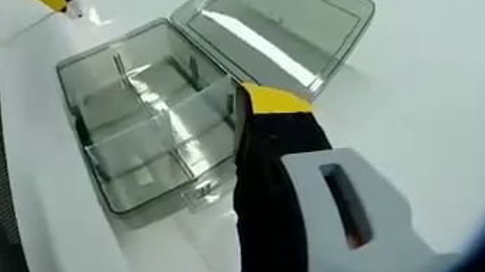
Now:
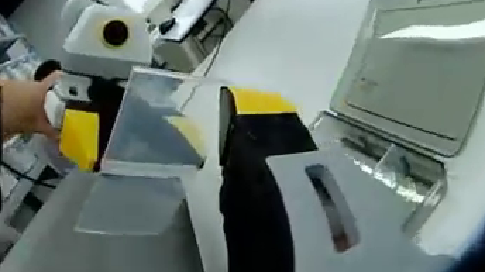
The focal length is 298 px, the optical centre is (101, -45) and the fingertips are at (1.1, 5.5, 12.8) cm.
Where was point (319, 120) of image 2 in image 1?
[158, 24]
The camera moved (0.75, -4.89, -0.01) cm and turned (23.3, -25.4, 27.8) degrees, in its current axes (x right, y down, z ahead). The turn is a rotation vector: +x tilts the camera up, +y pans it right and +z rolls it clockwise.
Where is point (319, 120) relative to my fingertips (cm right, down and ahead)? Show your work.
Match in image 1: (158, 24)
Lens distortion: too large to triangulate
Depth by eye ≈ 18.7 cm
Right of the camera ≈ 20.1 cm
Down from the camera ≈ 15.3 cm
Offset = (right, down, depth) - fingertips = (20.1, 15.3, 18.7) - (1.1, 5.5, 12.8) = (19.0, 9.8, 5.9) cm
Between the fingers? no
